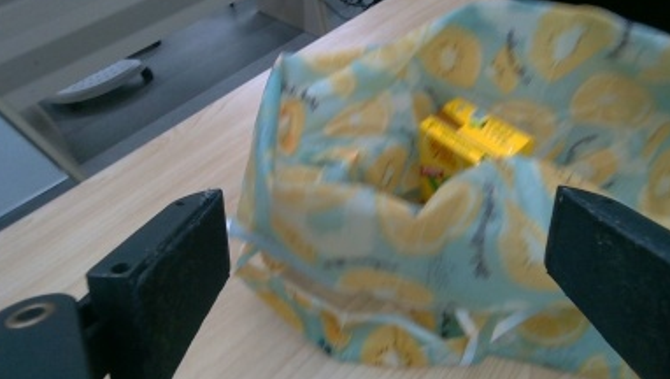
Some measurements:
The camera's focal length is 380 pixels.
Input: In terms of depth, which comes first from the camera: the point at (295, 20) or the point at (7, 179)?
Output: The point at (7, 179), I think.
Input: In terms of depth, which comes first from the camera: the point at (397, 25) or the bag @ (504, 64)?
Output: The bag @ (504, 64), I think.
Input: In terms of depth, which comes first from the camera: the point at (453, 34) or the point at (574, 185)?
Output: The point at (574, 185), I think.
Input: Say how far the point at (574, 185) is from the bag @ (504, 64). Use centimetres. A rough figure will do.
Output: It comes to 9 cm.
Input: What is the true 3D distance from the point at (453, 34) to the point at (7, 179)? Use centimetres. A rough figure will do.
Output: About 150 cm.
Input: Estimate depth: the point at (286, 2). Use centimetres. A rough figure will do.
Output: 184 cm, roughly.
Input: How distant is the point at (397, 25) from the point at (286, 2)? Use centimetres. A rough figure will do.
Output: ~148 cm
